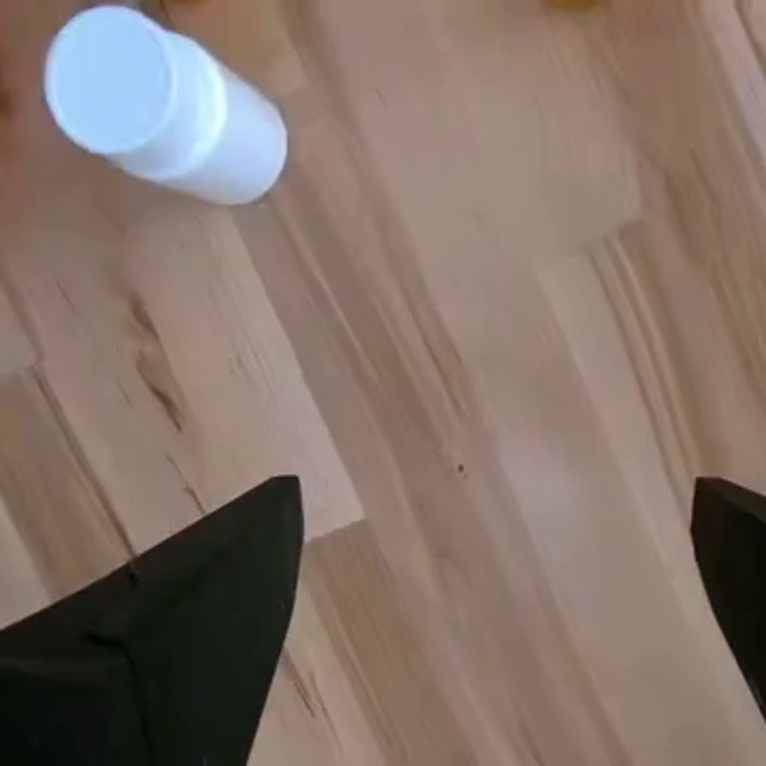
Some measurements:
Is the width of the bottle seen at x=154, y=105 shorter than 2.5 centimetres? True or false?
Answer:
False
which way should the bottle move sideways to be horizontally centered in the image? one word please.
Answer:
right
